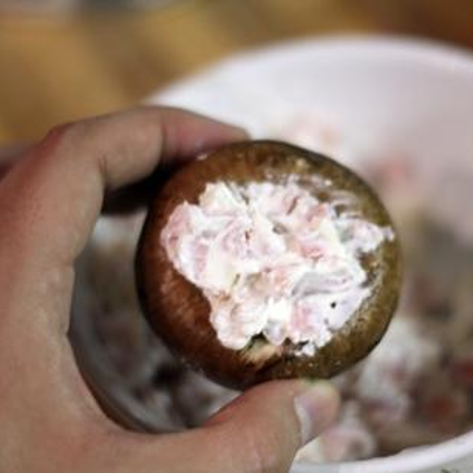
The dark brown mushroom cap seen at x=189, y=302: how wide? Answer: Around 5.7 centimeters across.
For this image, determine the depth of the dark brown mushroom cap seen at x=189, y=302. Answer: About 32.3 centimeters from the camera.
